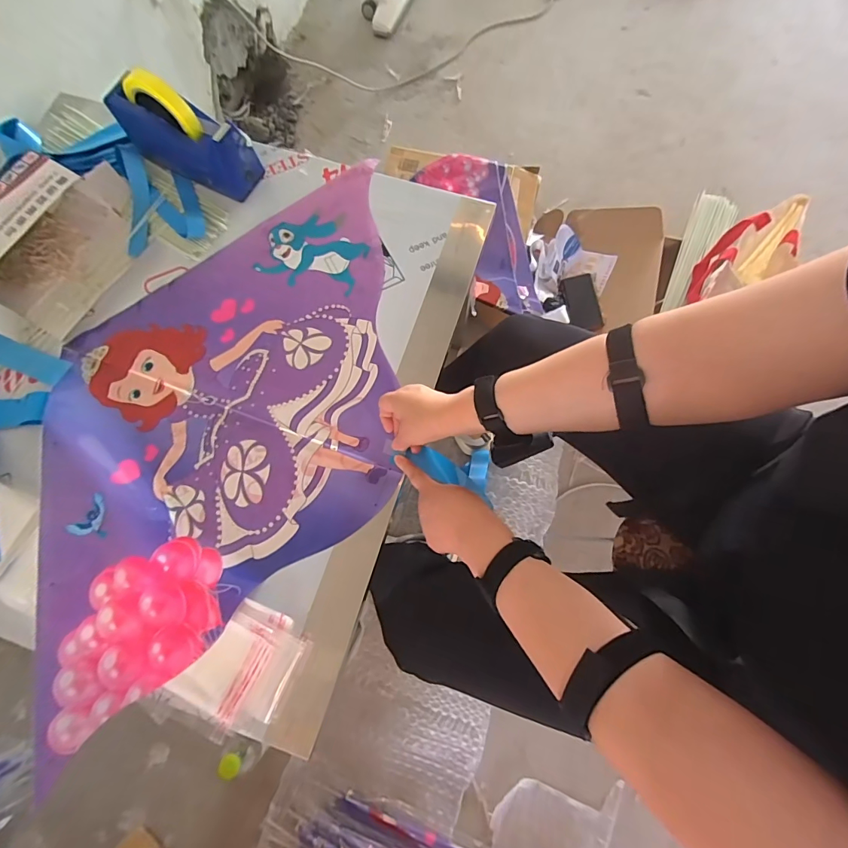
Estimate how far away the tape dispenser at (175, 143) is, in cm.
61.9
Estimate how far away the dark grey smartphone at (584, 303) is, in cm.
107.7
